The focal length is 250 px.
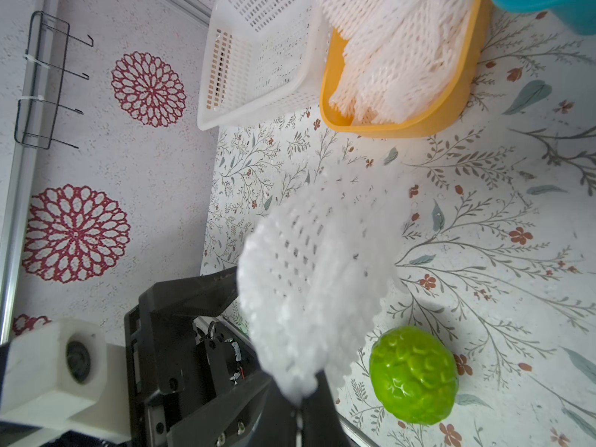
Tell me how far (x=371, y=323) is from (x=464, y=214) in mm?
220

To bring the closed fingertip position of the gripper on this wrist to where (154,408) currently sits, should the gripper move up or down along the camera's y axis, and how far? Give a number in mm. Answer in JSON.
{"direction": "down", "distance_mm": 54}

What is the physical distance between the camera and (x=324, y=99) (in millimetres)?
316

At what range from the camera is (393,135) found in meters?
0.277

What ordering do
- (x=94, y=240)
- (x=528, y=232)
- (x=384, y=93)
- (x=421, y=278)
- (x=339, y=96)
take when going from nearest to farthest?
(x=528, y=232)
(x=384, y=93)
(x=421, y=278)
(x=339, y=96)
(x=94, y=240)

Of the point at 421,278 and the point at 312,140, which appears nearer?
the point at 421,278

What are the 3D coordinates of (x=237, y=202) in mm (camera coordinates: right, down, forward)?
(-144, -48, 592)

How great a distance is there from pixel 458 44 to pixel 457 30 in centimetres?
1.1

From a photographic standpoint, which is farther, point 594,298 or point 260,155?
point 260,155

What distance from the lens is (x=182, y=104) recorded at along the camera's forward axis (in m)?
0.707

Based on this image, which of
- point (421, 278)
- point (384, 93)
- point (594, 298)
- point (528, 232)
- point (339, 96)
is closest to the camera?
point (594, 298)

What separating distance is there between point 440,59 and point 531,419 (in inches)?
11.50

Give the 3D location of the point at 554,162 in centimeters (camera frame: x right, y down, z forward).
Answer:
(21.3, -4.7, 20.5)

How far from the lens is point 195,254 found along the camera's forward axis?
2.536 feet

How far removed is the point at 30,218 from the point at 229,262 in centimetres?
42.0

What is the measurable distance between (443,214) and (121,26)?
800 mm

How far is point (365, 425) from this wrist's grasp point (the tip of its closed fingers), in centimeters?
28.9

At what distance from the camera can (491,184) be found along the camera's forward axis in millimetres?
235

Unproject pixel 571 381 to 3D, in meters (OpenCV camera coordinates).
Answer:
(0.206, 0.111, 0.189)

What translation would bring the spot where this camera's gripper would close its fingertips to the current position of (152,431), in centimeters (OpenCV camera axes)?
(-8.4, 6.2, 4.9)

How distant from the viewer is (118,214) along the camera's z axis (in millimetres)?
632

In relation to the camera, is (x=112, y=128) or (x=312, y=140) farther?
(x=112, y=128)

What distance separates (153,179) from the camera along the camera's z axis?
67.8 centimetres

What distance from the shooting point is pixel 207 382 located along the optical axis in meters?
0.175

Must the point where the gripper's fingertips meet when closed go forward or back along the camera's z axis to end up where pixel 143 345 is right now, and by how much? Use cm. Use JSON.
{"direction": "forward", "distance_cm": 7.0}

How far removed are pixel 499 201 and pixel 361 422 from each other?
28.3 centimetres

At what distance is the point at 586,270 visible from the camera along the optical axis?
188 millimetres
